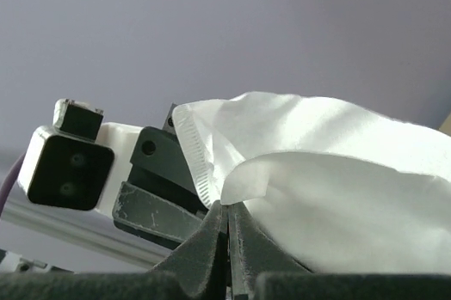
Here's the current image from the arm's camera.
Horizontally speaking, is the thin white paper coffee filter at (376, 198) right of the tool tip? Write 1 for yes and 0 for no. 1
